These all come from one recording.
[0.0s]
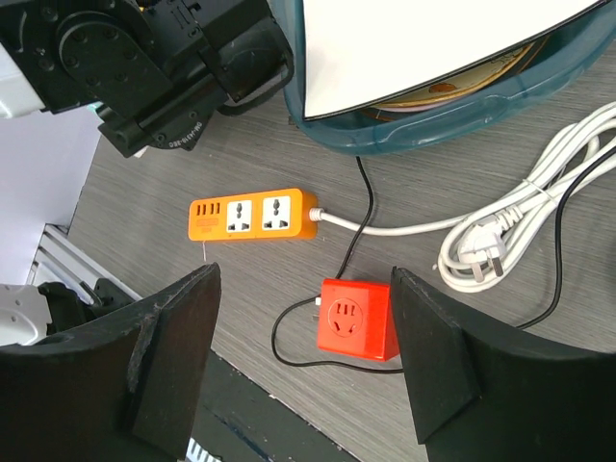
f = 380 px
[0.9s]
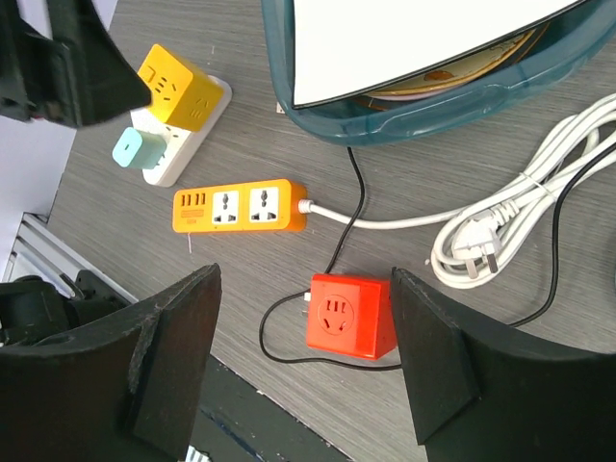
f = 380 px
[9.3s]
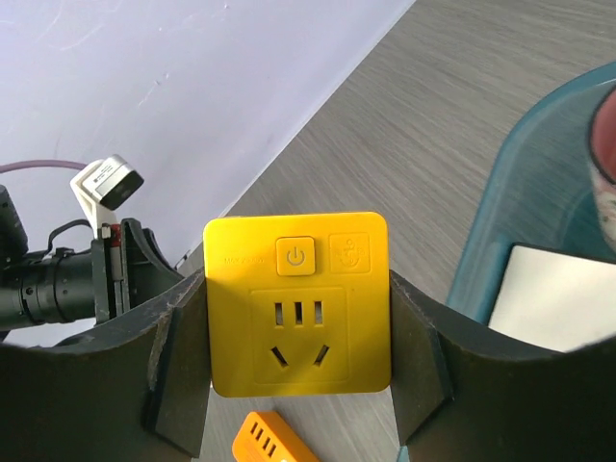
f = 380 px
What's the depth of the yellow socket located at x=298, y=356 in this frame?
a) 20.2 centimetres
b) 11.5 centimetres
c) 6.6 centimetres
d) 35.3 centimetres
b
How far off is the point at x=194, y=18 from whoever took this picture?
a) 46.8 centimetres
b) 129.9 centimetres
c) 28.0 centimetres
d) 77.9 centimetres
a
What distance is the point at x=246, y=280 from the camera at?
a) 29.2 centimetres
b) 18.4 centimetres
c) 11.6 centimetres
c
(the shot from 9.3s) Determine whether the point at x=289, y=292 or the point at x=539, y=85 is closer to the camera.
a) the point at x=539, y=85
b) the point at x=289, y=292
b
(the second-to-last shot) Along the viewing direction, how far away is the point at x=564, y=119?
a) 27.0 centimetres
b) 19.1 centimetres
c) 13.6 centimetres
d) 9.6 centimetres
a
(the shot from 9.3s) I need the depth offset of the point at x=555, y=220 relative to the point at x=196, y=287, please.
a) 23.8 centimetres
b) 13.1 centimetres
b
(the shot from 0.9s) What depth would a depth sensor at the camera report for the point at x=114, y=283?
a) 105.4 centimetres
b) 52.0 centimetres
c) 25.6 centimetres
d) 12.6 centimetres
b
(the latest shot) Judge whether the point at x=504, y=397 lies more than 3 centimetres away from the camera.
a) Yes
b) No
a
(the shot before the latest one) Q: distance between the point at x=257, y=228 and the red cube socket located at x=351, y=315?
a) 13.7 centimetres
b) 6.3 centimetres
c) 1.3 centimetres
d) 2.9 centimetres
a
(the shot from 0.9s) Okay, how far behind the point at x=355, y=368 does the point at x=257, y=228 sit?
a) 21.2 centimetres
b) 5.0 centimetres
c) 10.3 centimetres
b
